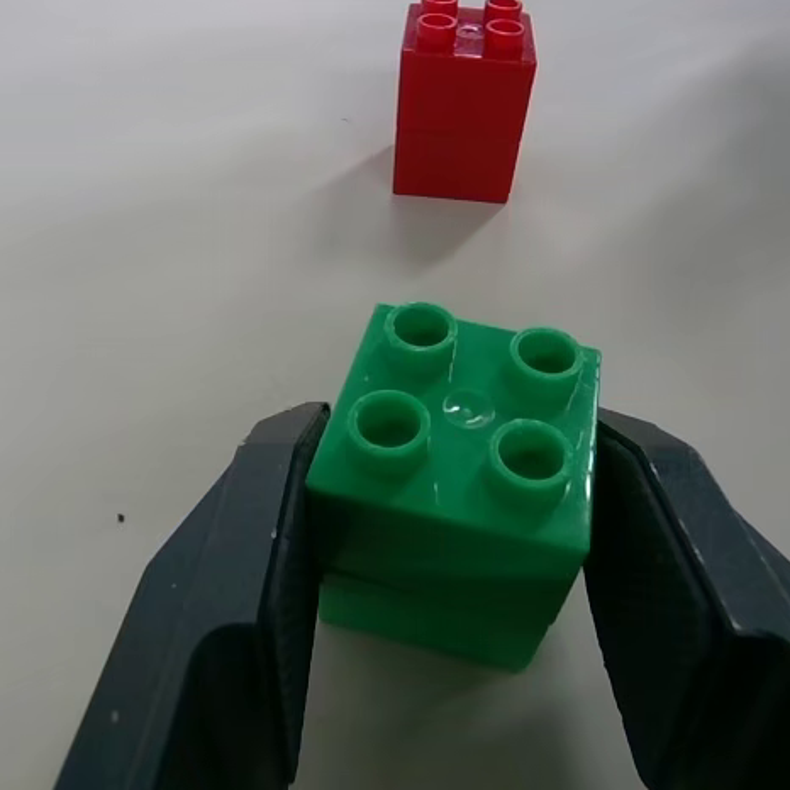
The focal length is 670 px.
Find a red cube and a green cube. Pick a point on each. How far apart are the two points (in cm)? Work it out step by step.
Red cube: pixel (463, 99), depth ~ 16.4 cm
Green cube: pixel (460, 475), depth ~ 7.7 cm
Difference across the image ~ 8.1 cm
Depth difference = 16.4 - 7.7 = 8.7 cm
Total distance = sqrt(difference across the image**2 + depth difference**2) = sqrt(8.1**2 + 8.7**2) = 11.9 cm
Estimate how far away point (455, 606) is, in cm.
8.2
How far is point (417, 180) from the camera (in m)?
0.182
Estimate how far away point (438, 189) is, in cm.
18.3
